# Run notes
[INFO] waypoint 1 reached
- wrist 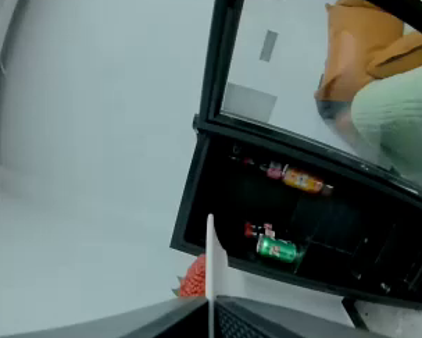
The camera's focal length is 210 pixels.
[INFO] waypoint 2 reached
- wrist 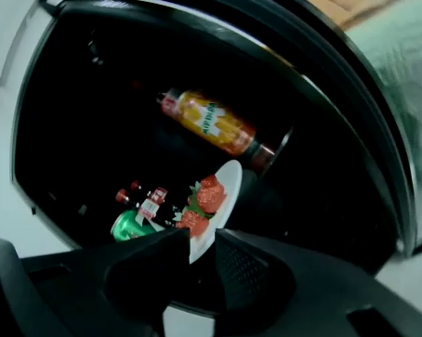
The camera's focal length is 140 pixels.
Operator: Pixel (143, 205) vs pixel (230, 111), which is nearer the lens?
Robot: pixel (230, 111)
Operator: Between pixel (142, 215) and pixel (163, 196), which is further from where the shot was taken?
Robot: pixel (163, 196)
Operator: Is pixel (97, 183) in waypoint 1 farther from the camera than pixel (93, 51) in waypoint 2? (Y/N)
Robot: Y
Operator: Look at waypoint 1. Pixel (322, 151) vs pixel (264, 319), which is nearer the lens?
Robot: pixel (264, 319)
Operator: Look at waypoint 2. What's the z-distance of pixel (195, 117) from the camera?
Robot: 173 millimeters
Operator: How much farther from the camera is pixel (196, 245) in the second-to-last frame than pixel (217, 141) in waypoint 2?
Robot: 385 millimeters
